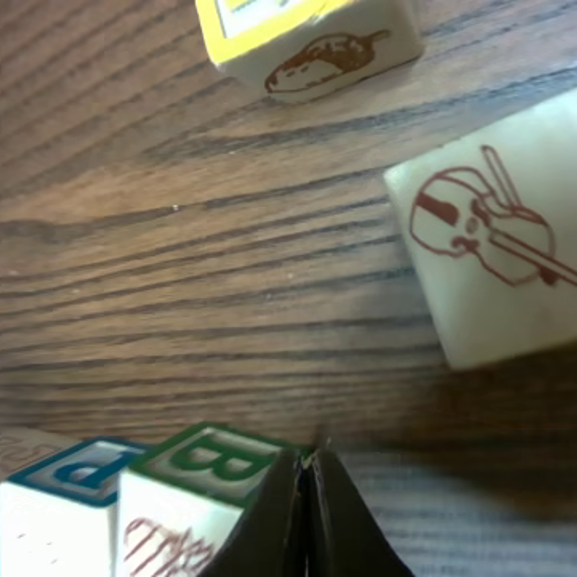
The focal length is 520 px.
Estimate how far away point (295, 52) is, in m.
0.08
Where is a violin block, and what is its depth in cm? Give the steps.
Location: (528, 233)
Edges: (491, 126), (567, 340)
Span in the image = √((567 − 491)² + (340 − 126)²) = 227 px
Real span ≈ 3.0 cm
Distance = focal length × real span / span in the image = 520 × 3.0 / 227 = 6.9 cm
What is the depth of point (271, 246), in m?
0.11
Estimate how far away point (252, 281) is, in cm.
11.7
